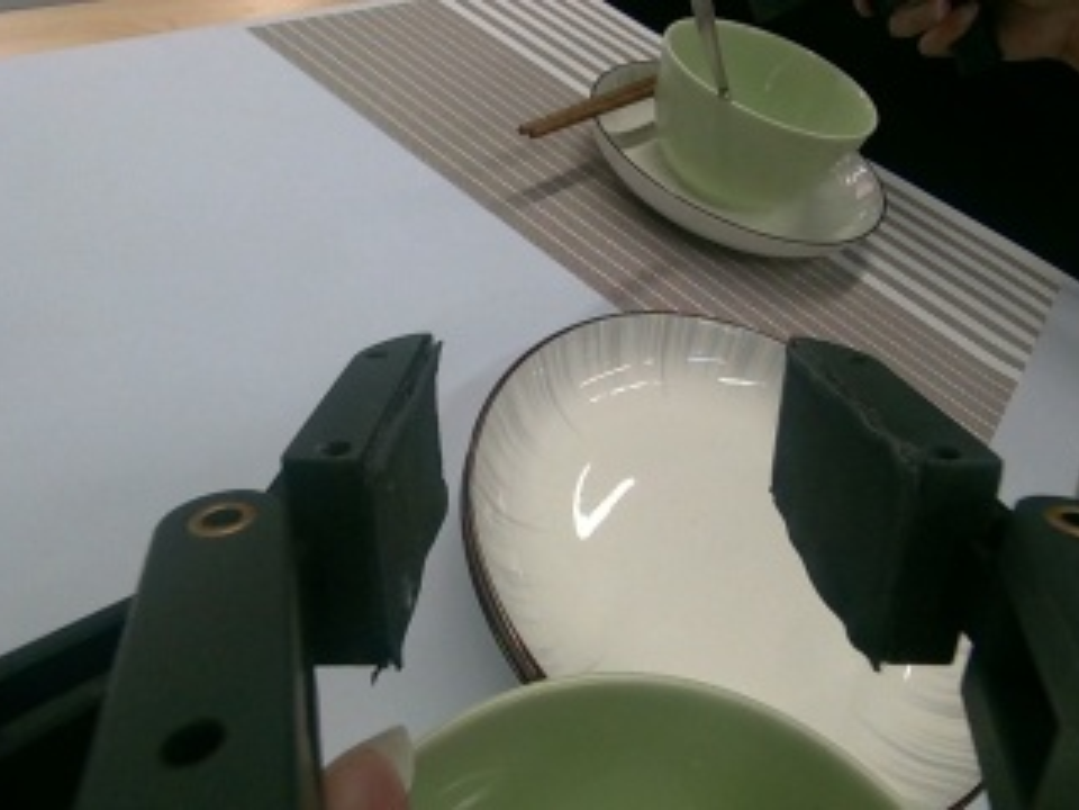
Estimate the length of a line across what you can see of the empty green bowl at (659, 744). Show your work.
True span ~ 7.0 cm
Edge pixels: (426, 742), (827, 742)
Span in the image = 827 - 426 = 401 px
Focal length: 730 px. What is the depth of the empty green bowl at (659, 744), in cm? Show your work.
Distance = focal length * true span / span in the image = 730 * 7.0 / 401 = 12.7 cm
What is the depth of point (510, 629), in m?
0.181
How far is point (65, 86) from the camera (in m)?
0.339
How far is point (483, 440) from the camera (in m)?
0.220
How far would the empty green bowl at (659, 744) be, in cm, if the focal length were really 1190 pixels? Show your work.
Distance = focal length * true span / span in the image = 1190 * 7.0 / 401 = 20.8 cm
